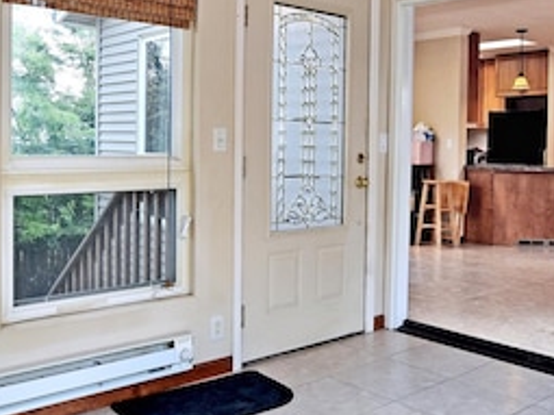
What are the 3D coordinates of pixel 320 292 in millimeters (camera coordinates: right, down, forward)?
(264, 490, 3973)

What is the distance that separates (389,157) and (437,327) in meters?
1.13

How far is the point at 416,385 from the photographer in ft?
11.0

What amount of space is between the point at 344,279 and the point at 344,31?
1511 millimetres

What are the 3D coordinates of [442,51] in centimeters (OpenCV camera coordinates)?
(205, -194, 794)

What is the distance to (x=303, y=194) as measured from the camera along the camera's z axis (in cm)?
386

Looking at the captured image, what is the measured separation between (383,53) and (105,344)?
2.38m

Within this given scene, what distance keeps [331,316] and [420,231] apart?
401cm

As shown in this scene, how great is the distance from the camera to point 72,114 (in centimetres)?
298

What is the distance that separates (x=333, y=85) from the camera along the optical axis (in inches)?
154

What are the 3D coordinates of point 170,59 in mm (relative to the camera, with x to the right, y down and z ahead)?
(-524, -739, 3248)

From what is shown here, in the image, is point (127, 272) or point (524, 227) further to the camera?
point (524, 227)

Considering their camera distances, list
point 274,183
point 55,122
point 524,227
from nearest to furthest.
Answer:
point 55,122
point 274,183
point 524,227

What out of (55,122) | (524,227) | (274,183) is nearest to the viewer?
(55,122)

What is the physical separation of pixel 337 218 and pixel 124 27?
1.72 metres

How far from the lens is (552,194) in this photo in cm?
779

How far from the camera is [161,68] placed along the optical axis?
324cm

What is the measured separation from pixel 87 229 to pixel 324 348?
5.23ft

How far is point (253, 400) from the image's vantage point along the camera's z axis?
3160mm

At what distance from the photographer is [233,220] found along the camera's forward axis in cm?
350

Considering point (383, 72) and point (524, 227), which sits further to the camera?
point (524, 227)

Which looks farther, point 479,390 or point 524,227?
point 524,227

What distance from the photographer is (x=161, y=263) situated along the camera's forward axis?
3.32 metres
